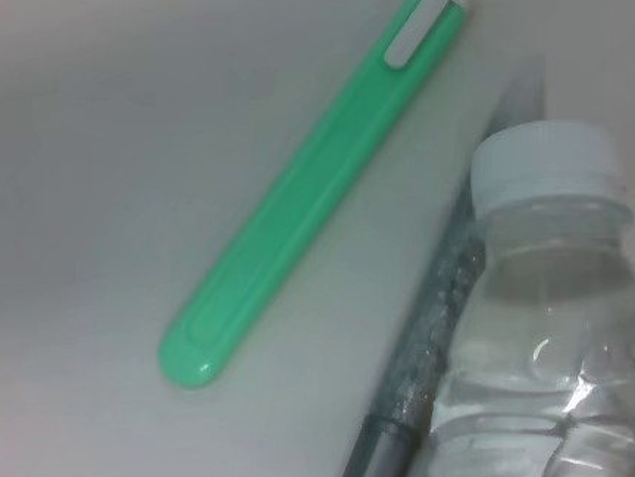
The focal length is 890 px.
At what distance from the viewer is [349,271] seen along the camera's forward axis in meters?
0.22

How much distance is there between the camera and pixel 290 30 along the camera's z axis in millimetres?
241

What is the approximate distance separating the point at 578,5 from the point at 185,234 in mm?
123

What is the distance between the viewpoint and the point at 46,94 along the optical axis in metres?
0.24

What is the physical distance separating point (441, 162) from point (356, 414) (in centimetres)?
6.8

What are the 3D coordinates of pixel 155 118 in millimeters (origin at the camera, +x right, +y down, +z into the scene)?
(-42, -31, 233)

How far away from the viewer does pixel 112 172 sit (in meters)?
0.23

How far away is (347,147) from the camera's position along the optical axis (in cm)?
22.2

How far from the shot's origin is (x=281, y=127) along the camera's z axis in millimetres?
232

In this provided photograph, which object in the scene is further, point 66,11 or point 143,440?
point 66,11

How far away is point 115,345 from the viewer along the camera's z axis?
8.47 inches

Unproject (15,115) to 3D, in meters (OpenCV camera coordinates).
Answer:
(-0.078, -0.032, 0.234)

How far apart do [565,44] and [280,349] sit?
0.367 feet

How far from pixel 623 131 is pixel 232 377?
4.65 inches

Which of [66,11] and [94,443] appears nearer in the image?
[94,443]

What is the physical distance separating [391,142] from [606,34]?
66 millimetres

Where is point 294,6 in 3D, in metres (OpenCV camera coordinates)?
(-0.006, -0.063, 0.243)

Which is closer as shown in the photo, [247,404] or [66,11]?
[247,404]

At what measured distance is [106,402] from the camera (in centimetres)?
21.1

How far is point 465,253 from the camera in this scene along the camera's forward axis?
216 millimetres

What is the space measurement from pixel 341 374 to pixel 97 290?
0.06m
